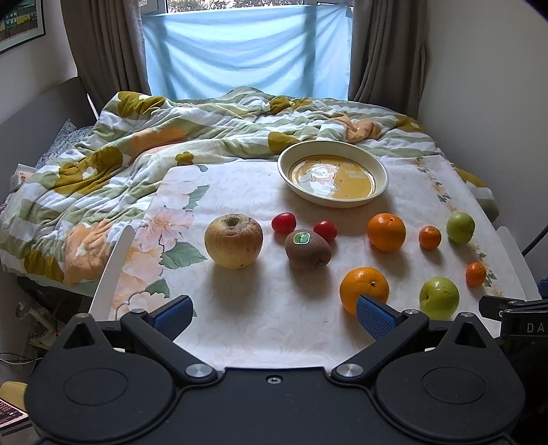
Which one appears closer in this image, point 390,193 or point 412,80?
point 390,193

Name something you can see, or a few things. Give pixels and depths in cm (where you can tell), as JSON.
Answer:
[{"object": "rumpled floral quilt", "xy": [113, 143], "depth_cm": 82.8}, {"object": "window", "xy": [246, 51]}]

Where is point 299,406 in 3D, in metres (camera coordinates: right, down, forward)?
(0.006, 0.038, 0.049)

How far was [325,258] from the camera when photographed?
0.999 ft

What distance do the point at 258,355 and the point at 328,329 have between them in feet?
0.274

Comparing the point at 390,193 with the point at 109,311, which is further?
the point at 390,193

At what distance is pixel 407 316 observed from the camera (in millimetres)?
91

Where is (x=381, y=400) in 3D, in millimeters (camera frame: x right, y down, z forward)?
(25, 38, 47)

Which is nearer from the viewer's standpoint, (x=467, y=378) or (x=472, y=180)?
(x=467, y=378)

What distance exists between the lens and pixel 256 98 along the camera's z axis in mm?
1154

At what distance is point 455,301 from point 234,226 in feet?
0.906

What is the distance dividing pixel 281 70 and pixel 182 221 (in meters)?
1.408

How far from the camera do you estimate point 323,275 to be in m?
0.317

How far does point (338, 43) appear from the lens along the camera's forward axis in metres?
1.196

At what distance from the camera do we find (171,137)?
0.886 meters

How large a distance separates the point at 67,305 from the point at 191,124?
0.896 metres

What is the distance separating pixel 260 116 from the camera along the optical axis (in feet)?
3.636

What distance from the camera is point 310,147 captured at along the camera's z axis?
0.486 m
